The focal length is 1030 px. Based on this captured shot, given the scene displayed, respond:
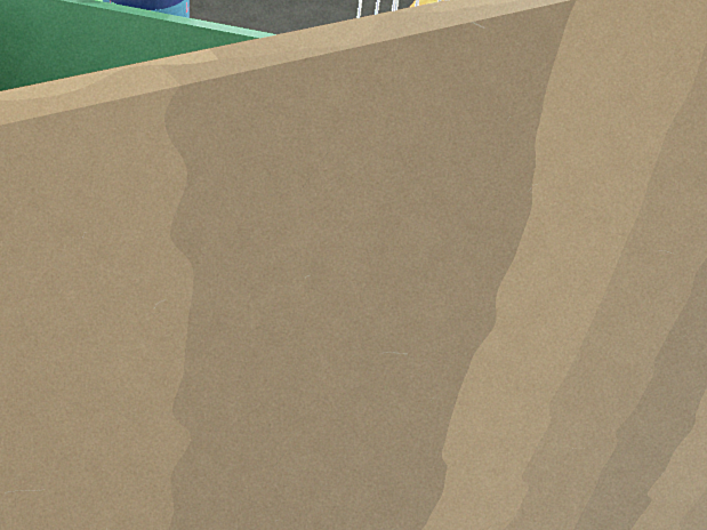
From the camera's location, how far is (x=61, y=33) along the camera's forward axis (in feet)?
3.26

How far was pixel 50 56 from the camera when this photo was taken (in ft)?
3.33

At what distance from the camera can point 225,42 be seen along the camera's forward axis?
971mm

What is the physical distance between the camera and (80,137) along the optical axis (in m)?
0.38

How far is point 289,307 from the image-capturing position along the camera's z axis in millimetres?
515

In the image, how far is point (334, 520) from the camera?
2.285 ft

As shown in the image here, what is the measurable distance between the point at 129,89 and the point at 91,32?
2.129 ft

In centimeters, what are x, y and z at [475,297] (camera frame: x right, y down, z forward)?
(7.1, 1.9, 60.3)

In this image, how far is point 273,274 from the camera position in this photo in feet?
1.61

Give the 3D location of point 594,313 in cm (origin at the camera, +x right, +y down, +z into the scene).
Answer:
(16.2, 3.3, 69.7)

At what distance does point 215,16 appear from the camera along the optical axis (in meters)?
2.58

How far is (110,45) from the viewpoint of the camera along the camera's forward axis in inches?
39.14

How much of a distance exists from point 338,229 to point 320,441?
0.574 feet

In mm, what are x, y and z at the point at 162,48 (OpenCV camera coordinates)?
(-185, -210, 987)
